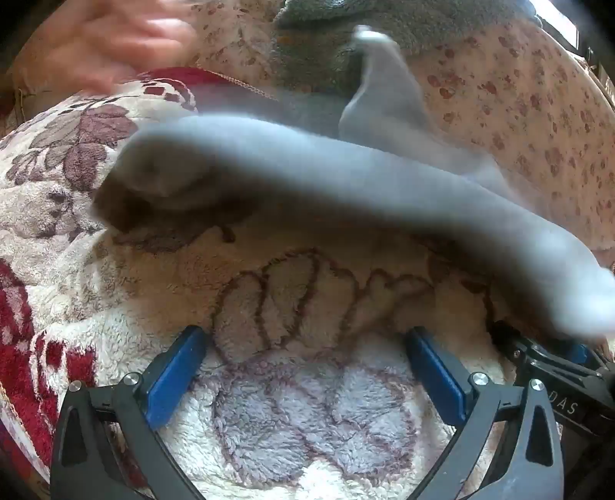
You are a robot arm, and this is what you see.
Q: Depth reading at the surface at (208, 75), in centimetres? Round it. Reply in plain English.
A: Roughly 30 cm from the viewpoint.
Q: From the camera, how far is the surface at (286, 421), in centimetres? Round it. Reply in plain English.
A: I'd estimate 8 cm.
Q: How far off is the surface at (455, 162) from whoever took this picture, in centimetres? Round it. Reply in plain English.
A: 22 cm from the camera.
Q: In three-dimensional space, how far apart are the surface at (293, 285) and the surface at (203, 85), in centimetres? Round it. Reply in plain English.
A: It's about 37 cm.
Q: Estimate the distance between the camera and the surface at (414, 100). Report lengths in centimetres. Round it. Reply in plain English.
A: About 19 cm.
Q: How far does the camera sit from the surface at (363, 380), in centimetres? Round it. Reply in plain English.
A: Roughly 9 cm from the viewpoint.
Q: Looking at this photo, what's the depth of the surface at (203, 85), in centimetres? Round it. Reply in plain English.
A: Estimated at 28 cm.
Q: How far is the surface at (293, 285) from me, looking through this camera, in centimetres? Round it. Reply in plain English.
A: It's about 13 cm away.
